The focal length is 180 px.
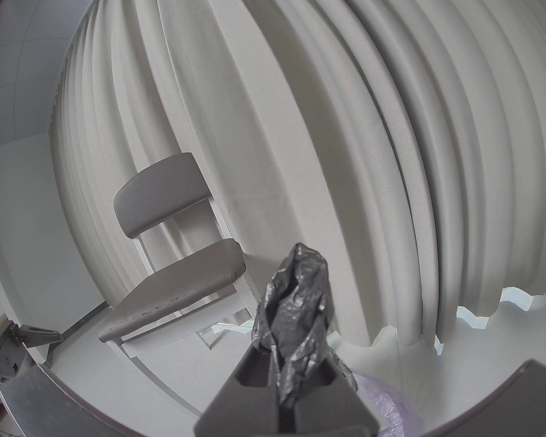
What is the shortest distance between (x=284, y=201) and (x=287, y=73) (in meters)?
0.282

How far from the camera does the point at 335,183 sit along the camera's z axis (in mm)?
330

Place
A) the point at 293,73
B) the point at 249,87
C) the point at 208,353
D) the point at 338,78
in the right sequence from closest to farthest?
the point at 338,78
the point at 293,73
the point at 249,87
the point at 208,353

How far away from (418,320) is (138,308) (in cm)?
63.8

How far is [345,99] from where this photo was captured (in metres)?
0.276

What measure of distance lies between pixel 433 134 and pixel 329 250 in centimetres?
30.5

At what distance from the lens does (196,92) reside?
14.20 inches

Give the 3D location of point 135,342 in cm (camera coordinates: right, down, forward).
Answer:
(-28.5, 24.9, 25.9)

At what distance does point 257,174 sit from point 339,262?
27.9 centimetres

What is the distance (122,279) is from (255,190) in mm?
1251

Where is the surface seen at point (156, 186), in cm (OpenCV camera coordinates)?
(-42.0, -11.8, 57.3)

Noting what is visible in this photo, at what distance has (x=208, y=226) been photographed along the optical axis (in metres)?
0.699

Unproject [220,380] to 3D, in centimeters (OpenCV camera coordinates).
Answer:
(-20.4, 59.5, 49.7)

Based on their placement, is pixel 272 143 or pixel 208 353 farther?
pixel 208 353

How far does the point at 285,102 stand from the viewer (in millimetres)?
308

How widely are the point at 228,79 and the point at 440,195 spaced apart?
524 mm

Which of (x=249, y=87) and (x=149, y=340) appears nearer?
(x=149, y=340)

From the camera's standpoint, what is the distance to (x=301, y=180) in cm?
37.3

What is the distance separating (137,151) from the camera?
0.616 m

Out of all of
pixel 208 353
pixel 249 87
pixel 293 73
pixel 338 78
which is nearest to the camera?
pixel 338 78

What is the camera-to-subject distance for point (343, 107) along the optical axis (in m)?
0.304

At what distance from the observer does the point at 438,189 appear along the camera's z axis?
0.747 ft

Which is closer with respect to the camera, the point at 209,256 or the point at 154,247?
the point at 209,256
